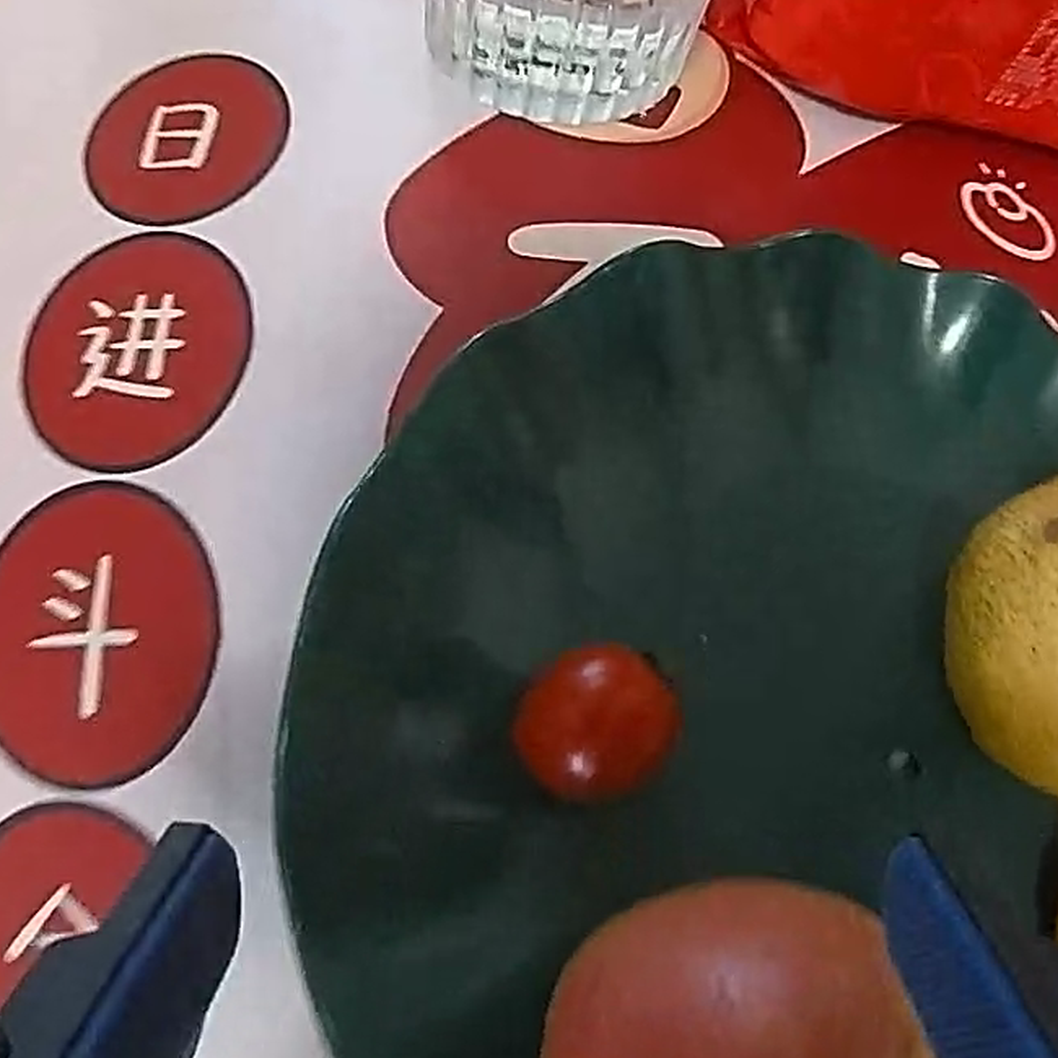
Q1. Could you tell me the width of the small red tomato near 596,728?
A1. Probably around 2.8 centimetres.

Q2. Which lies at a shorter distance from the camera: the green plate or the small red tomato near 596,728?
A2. Going with the small red tomato.

